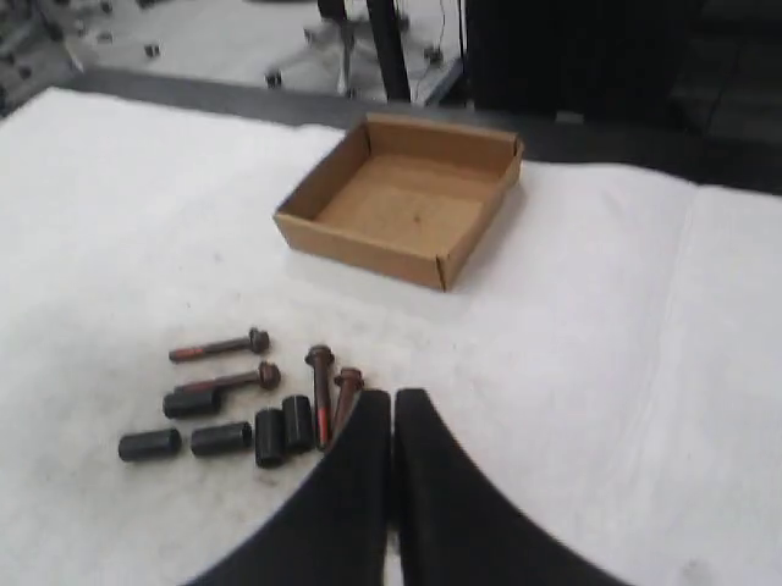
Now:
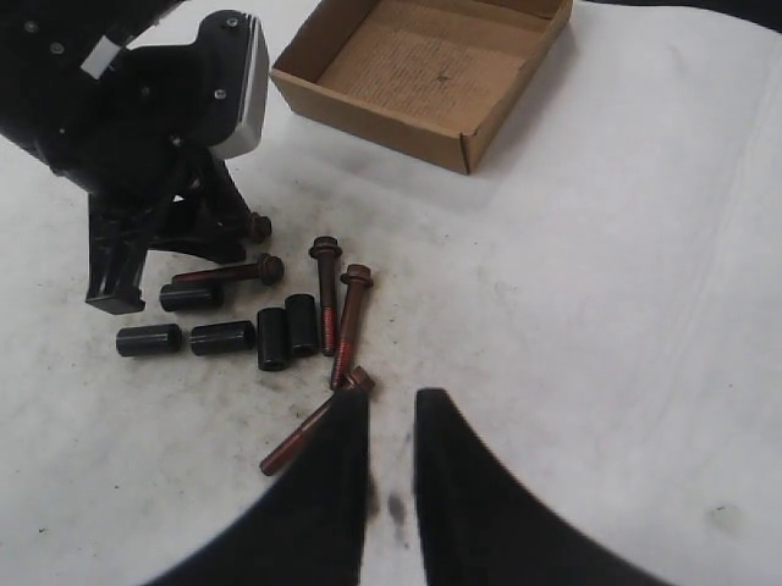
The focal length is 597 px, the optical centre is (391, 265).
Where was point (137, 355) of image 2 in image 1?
[137, 460]
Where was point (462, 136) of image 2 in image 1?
[438, 258]
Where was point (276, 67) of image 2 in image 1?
[278, 211]
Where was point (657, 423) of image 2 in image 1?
[628, 493]
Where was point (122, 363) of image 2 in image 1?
[122, 469]
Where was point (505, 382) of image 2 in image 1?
[488, 465]
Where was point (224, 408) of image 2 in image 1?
[220, 506]
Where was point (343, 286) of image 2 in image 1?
[337, 388]
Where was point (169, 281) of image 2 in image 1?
[171, 391]
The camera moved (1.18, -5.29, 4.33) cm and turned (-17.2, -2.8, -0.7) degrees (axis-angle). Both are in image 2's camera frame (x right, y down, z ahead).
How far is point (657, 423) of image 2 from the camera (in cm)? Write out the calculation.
In image 1: (628, 493)
Lens distortion: small
With the camera's turn undone = (628, 493) rotated by (17.2, 2.8, 0.7) degrees = (644, 309)
Parallax in y = 309 - 423 = -114 px
Pixels from centre = 309 - 265 = 44 px
Depth = (focal length · move down - pixels from centre · move ahead) / parallax = (597 · (-5.29) - 44 · 4.33) / (-114) = (-3158.13 - 190.52) / (-114) = -3348.65 / (-114) = 29.4 cm
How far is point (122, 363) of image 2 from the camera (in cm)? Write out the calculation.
In image 1: (122, 469)
Lens distortion: small
With the camera's turn undone = (122, 469) rotated by (17.2, 2.8, 0.7) degrees = (168, 277)
Parallax in y = 277 - 363 = -86 px
Pixels from centre = 277 - 265 = 12 px
Depth = (focal length · move down - pixels from centre · move ahead) / parallax = (597 · (-5.29) - 12 · 4.33) / (-86) = (-3158.13 - 51.96) / (-86) = -3210.09 / (-86) = 37.3 cm
